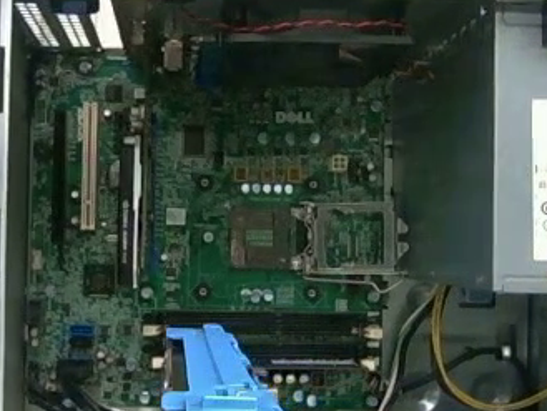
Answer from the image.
depth at the point at (416, 183) (meters): 0.439
distance between the motherboard seen at (230, 218) and the point at (263, 80) (meters): 0.103
estimated depth of the motherboard seen at (230, 218) (meters): 0.453
